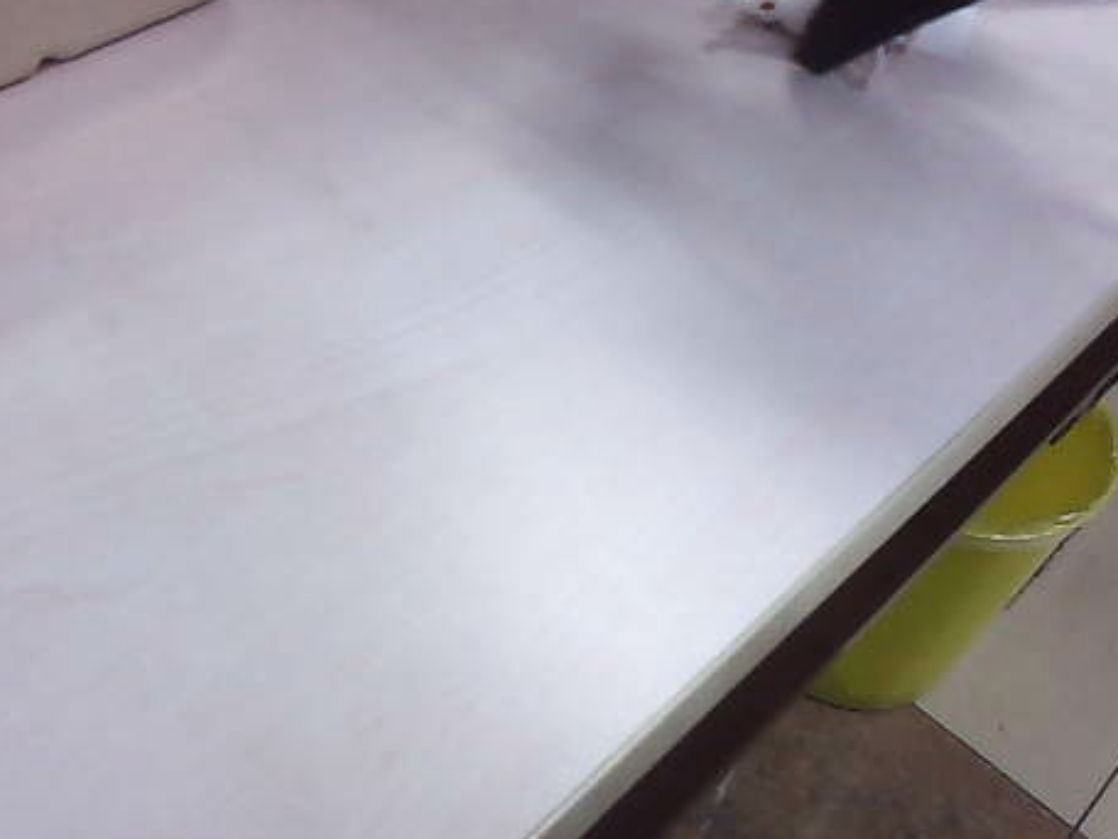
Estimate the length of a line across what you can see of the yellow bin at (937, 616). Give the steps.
Actual size ≈ 31.6 cm
Opposite edges: (849, 704), (1116, 437)
Size in pixels = √((1116 - 849)² + (704 - 437)²) = 378 px
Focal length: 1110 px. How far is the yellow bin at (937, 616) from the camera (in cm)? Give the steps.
Distance = focal length · actual size / size in pixels = 1110 · 31.6 / 378 = 92.8 cm
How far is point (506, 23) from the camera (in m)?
0.333
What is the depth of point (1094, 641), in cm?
106.6
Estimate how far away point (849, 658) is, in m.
0.954
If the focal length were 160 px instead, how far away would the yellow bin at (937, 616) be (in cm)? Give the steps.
Distance = focal length · actual size / size in pixels = 160 · 31.6 / 378 = 13.4 cm
